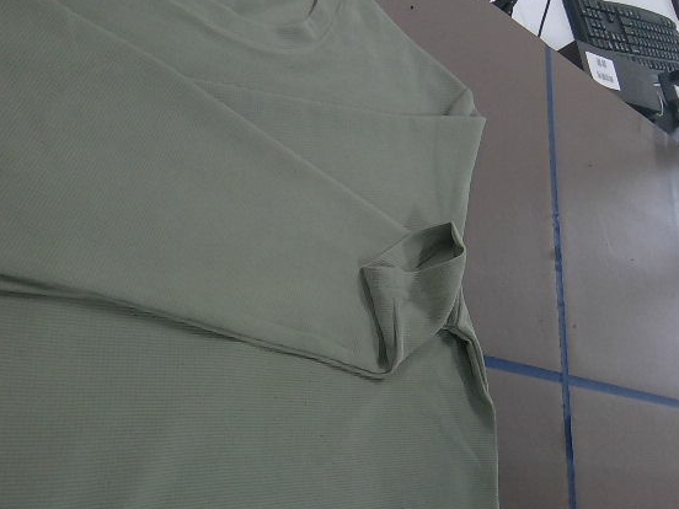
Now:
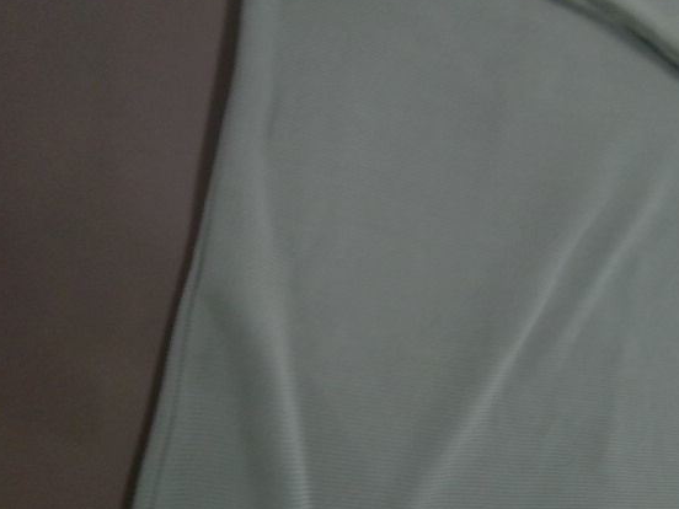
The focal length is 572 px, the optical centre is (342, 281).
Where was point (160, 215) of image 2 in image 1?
out of view
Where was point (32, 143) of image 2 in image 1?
out of view
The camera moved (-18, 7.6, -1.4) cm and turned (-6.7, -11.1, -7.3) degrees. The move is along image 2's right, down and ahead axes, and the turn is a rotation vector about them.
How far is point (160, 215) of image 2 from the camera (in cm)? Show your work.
In image 1: out of view, so can't triangulate
Depth by eye ~ 20.8 cm
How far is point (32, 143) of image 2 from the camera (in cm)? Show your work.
In image 1: out of view, so can't triangulate
Depth by eye ~ 19.1 cm
